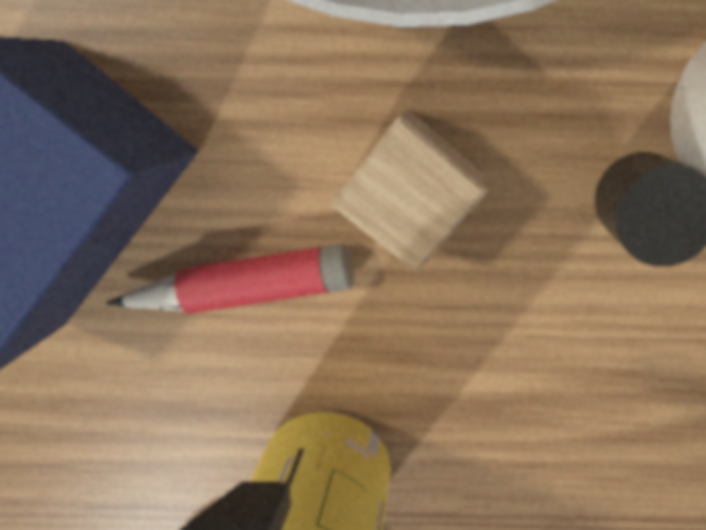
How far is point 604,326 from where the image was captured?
0.786 feet

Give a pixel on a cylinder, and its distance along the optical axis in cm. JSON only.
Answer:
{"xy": [657, 207], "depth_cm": 19.2}

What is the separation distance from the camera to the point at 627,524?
26.5 centimetres

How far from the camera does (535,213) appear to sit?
0.757 feet

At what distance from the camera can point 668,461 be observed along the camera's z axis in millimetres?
253

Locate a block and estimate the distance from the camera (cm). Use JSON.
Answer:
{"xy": [412, 191], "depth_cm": 20.0}

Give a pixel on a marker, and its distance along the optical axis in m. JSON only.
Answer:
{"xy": [248, 281], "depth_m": 0.237}

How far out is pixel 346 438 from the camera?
0.811 feet
